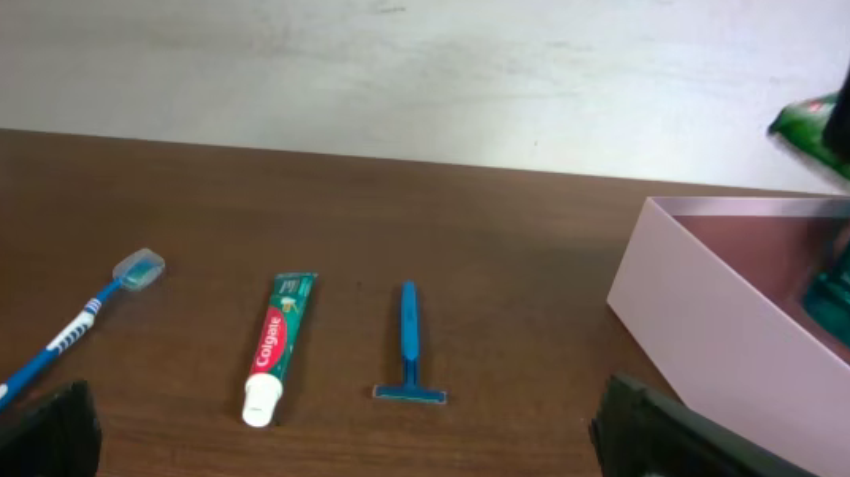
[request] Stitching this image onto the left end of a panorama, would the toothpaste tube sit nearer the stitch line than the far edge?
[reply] no
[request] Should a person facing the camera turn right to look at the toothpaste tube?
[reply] yes
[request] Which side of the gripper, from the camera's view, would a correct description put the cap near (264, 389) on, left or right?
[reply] left
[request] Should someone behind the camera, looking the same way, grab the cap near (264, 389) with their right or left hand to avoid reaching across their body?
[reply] left
